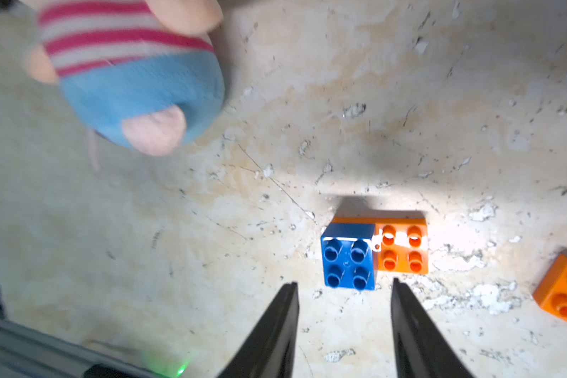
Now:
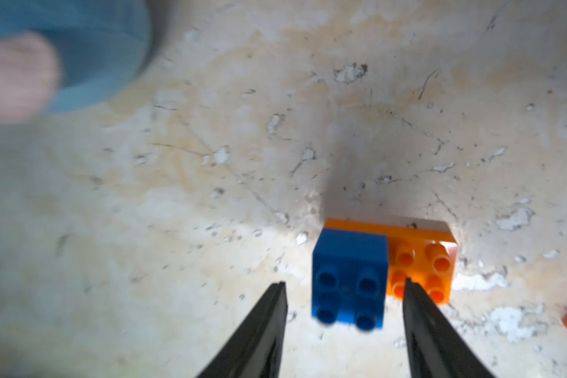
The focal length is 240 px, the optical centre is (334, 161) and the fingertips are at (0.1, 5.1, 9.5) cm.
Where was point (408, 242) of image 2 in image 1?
[395, 227]
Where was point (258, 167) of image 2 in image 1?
[293, 178]
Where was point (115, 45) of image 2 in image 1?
[208, 106]
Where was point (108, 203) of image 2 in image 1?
[189, 207]
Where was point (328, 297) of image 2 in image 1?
[334, 268]
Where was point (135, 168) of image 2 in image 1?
[209, 181]
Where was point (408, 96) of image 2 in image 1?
[395, 124]
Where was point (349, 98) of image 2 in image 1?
[354, 127]
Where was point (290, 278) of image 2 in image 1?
[317, 262]
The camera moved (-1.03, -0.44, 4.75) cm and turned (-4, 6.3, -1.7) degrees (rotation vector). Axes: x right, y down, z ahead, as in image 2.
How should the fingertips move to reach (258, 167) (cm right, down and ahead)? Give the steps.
In image 1: (293, 178)
Lens distortion: small
With the camera's turn undone = (293, 178) rotated by (4, -6.3, 1.7) degrees = (265, 160)
Parallax in x = 265 - 258 = 7 px, too small to triangulate
Depth by eye ≈ 12.7 cm
Right of the camera = (x - centre x) * depth / focal length = (258 - 334) * 12.7 / 240 = -4.0 cm
Down from the camera = (y - centre y) * depth / focal length = (167 - 161) * 12.7 / 240 = 0.3 cm
Offset = (right, down, depth) - fingertips = (-4.0, 0.3, 12.7) - (0.1, 5.1, 9.5) = (-4.1, -4.8, 3.2) cm
If I closed now, would that point be between the fingertips? no
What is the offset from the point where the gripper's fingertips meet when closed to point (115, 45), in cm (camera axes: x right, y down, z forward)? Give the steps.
In image 1: (208, 106)
Lens distortion: small
With the camera's turn undone = (208, 106) rotated by (4, -6.3, 1.7) degrees = (171, 79)
Parallax in x = 171 - 115 = 56 px
Pixels from centre = 171 - 334 = -163 px
Depth = (focal length * move right - pixels from centre * move ahead) / parallax = (240 * (-1.03) - (-163) * 4.75) / 56 = (-247.2 - (-774.25)) / 56 = 527.05 / 56 = 9.4 cm
Right of the camera ≈ -8.6 cm
Down from the camera ≈ -4.2 cm
Offset = (right, down, depth) - fingertips = (-8.6, -4.2, 9.4) - (0.1, 5.1, 9.5) = (-8.7, -9.3, -0.1) cm
If I closed now, would that point be between the fingertips? no
